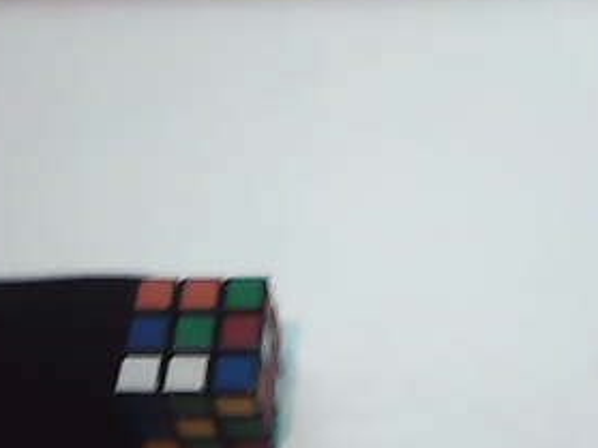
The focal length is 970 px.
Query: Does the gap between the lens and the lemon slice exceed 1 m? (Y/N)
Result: not in frame
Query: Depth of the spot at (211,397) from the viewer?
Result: around 0.392 m
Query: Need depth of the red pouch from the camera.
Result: not in this picture
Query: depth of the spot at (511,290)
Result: around 0.473 m
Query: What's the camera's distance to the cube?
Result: around 0.396 m
